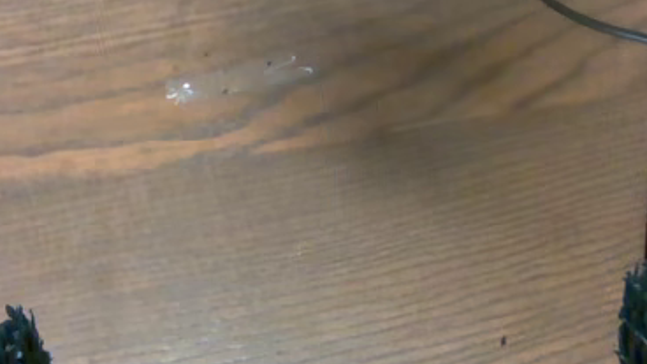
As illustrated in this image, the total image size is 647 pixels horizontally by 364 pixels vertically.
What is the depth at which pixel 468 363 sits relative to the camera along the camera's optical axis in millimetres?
284

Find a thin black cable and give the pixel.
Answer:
[581,13]

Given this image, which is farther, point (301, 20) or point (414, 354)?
point (301, 20)

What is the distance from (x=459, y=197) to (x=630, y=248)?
0.293 ft

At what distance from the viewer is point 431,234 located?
0.30 meters

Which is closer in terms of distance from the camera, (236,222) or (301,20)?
(236,222)

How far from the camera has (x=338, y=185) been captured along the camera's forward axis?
305 mm

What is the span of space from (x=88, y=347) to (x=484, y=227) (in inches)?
8.25

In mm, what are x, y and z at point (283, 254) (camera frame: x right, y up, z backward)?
(-20, -37, -297)

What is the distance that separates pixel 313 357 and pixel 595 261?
0.15 m

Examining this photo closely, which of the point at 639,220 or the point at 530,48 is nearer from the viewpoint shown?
the point at 639,220

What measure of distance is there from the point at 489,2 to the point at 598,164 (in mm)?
110

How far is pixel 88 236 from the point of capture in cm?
30.1

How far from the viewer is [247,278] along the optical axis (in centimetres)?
29.5

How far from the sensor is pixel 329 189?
0.999ft

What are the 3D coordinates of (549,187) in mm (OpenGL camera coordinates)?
(119, -3, -303)

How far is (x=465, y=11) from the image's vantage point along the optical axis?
0.33m

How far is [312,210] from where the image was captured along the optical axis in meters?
0.30
